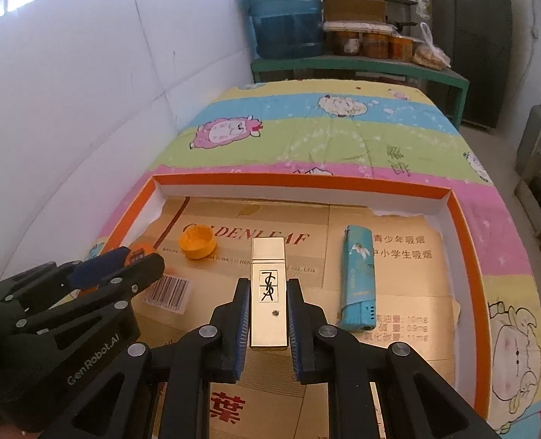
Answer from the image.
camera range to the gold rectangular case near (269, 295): 11cm
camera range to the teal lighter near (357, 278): 14cm
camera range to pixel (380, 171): 24cm
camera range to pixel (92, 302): 8cm
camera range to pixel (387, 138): 28cm
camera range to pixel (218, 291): 16cm
